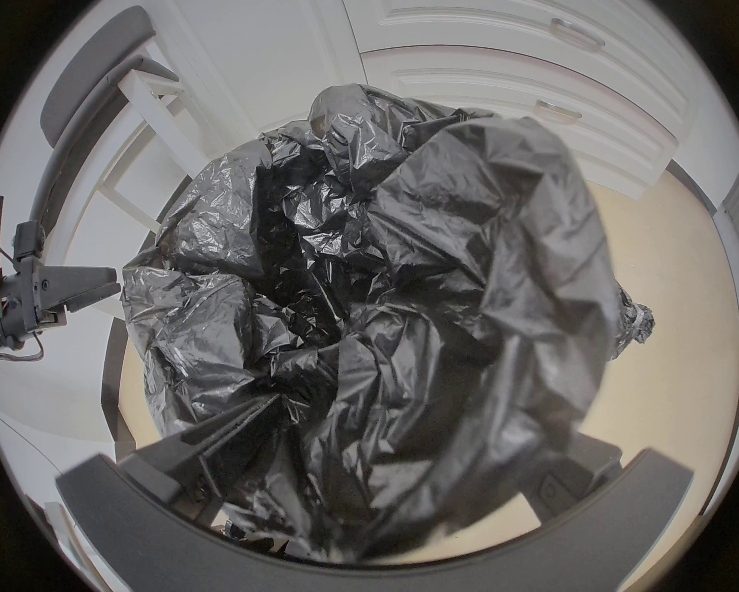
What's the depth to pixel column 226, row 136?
Roughly 41.8 cm from the viewpoint.
